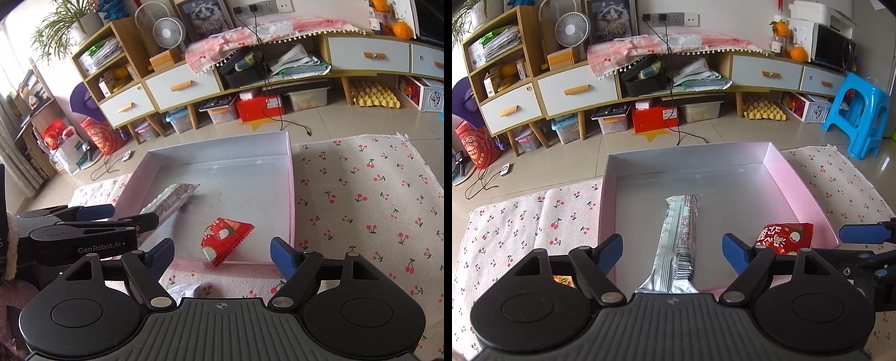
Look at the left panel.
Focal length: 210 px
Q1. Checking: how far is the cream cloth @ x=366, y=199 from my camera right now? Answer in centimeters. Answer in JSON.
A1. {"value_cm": 21.2}

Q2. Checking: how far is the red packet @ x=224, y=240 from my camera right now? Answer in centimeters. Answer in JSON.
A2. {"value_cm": 18.6}

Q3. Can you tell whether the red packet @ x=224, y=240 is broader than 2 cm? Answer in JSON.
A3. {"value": true}

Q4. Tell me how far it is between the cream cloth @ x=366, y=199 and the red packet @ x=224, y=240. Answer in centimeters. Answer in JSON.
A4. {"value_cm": 18.1}

